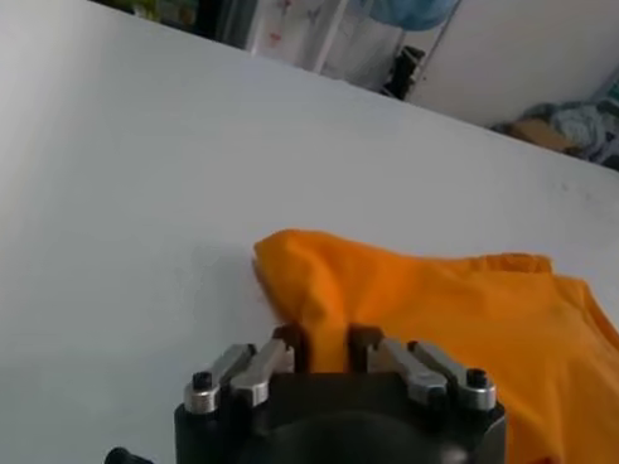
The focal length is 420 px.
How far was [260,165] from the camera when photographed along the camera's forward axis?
0.349m

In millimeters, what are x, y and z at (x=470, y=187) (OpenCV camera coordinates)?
(191, -53, 495)

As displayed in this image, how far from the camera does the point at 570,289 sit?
323mm

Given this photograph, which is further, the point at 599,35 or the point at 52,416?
the point at 599,35

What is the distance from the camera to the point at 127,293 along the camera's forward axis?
20.9 centimetres

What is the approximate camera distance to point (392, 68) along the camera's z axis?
1.910 meters

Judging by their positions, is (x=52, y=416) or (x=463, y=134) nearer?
(x=52, y=416)

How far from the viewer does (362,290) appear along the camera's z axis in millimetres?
261

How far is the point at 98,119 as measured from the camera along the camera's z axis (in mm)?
310

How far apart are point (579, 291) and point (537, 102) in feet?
7.704

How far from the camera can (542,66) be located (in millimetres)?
2144

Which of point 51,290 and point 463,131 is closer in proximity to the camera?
point 51,290

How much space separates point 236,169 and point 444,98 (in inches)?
81.22

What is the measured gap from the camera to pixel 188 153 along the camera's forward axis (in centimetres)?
32.2

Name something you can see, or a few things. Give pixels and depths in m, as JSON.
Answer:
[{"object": "T-shirt", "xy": [467, 328], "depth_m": 0.265}]

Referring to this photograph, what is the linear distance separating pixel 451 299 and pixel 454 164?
0.971ft

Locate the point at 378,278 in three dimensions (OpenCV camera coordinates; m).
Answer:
(0.044, 0.029, 0.267)

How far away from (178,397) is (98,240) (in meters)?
0.101
